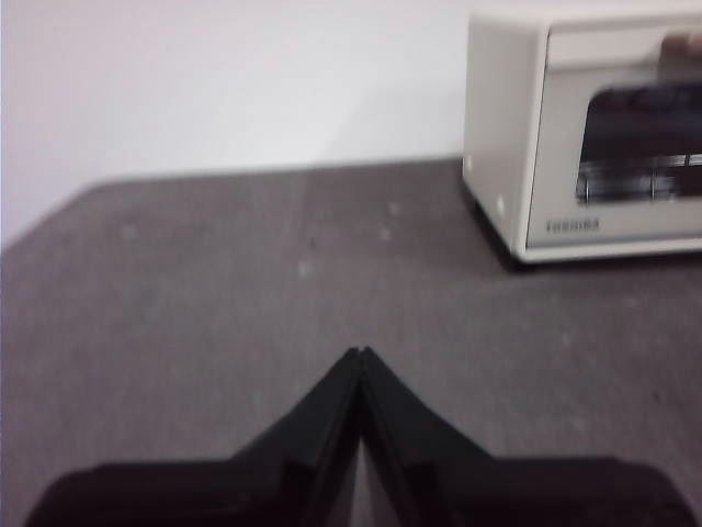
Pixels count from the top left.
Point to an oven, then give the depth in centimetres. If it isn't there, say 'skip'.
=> (592, 131), 35 centimeters
